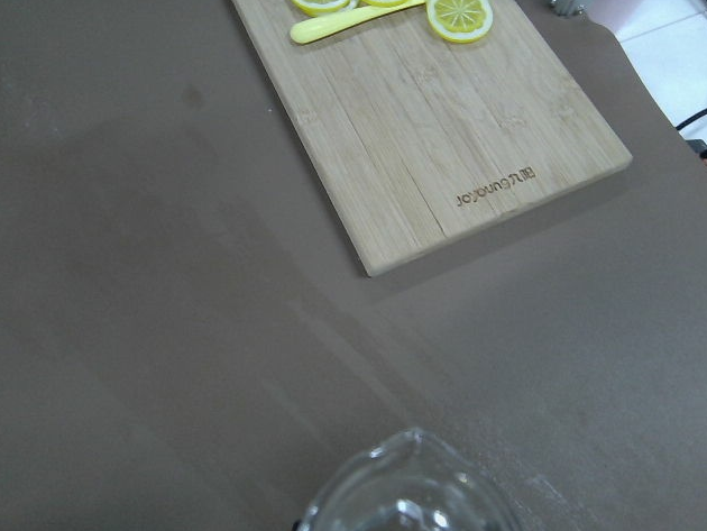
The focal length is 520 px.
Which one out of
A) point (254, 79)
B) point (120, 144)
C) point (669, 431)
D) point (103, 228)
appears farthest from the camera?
point (254, 79)

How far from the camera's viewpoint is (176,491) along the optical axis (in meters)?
0.341

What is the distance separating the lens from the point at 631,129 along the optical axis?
1.480 ft

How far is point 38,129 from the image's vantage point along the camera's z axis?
437mm

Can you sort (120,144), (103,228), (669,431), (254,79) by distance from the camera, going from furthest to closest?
(254,79) > (120,144) > (103,228) > (669,431)

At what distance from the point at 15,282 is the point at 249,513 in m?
0.243

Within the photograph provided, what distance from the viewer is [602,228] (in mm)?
419

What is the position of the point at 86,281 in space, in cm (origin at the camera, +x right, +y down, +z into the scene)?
(-20.0, 1.2, 39.1)

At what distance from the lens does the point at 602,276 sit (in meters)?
0.404

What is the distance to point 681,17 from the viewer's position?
53.2cm

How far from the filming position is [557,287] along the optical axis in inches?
15.76

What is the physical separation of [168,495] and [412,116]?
1.102 feet

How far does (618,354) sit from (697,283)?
92 millimetres

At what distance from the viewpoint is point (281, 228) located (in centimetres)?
41.1

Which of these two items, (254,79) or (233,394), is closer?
(233,394)

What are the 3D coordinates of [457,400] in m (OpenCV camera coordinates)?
(0.073, 0.095, 0.367)

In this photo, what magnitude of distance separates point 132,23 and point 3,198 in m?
0.200

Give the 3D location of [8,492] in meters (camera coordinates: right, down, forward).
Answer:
(-0.225, 0.148, 0.337)

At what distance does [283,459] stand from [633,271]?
0.301m

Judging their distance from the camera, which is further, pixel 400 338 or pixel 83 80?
pixel 83 80

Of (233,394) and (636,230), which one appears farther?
(636,230)

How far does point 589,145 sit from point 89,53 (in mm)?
445

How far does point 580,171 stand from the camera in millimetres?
417
